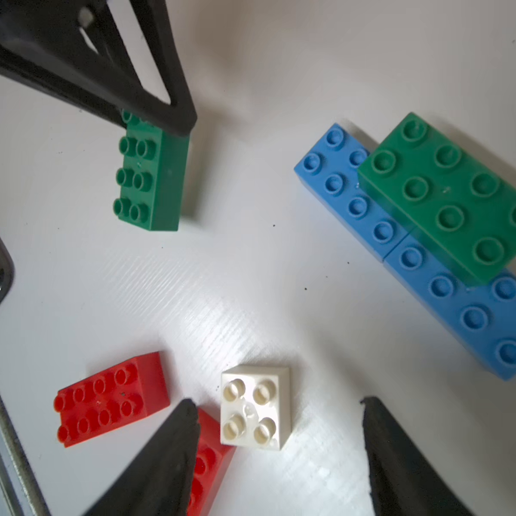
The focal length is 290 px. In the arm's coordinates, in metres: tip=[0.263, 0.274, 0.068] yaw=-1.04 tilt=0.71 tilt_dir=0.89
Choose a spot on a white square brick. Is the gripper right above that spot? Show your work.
White square brick: pixel (255, 405)
Going straight down, the gripper lands at: (303, 382)
Offset right in the image ≈ -0.022 m
Offset up in the image ≈ -0.009 m
Image right, in the arm's axes = (cos(yaw), sin(yaw)) = (cos(-1.04), sin(-1.04)) = (0.506, -0.862)
Image up, in the arm's axes = (-sin(yaw), cos(yaw)) = (0.862, 0.506)
Move = offset right × image right + offset up × image up = -0.022 × (0.506, -0.862) + (-0.009) × (0.862, 0.506) = (-0.019, 0.014) m
Target = tip + move = (0.263, 0.274) + (-0.019, 0.014) = (0.244, 0.288) m
Distance to move = √((-0.019)² + 0.014²) = 0.024 m
Lined up (within 0.02 m)? 0.024 ≥ 0.02, so no
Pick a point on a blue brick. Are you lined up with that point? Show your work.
Blue brick: pixel (327, 169)
Going straight down, the gripper lands at: (303, 382)
Offset right in the image ≈ 0.017 m
Offset up in the image ≈ 0.099 m
Image right, in the arm's axes = (cos(yaw), sin(yaw)) = (cos(-1.04), sin(-1.04)) = (0.506, -0.862)
Image up, in the arm's axes = (-sin(yaw), cos(yaw)) = (0.862, 0.506)
Move = offset right × image right + offset up × image up = 0.017 × (0.506, -0.862) + 0.099 × (0.862, 0.506) = (0.094, 0.035) m
Target = tip + move = (0.263, 0.274) + (0.094, 0.035) = (0.357, 0.309) m
Distance to move = √(0.094² + 0.035²) = 0.100 m
Lined up (within 0.02 m)? 0.100 ≥ 0.02, so no
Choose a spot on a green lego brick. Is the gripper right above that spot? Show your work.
Green lego brick: pixel (459, 208)
Going straight down, the gripper lands at: (303, 382)
Offset right in the image ≈ 0.067 m
Offset up in the image ≈ 0.069 m
Image right, in the arm's axes = (cos(yaw), sin(yaw)) = (cos(-1.04), sin(-1.04)) = (0.506, -0.862)
Image up, in the arm's axes = (-sin(yaw), cos(yaw)) = (0.862, 0.506)
Move = offset right × image right + offset up × image up = 0.067 × (0.506, -0.862) + 0.069 × (0.862, 0.506) = (0.093, -0.023) m
Target = tip + move = (0.263, 0.274) + (0.093, -0.023) = (0.356, 0.251) m
Distance to move = √(0.093² + (-0.023)²) = 0.096 m
Lined up (within 0.02 m)? 0.096 ≥ 0.02, so no
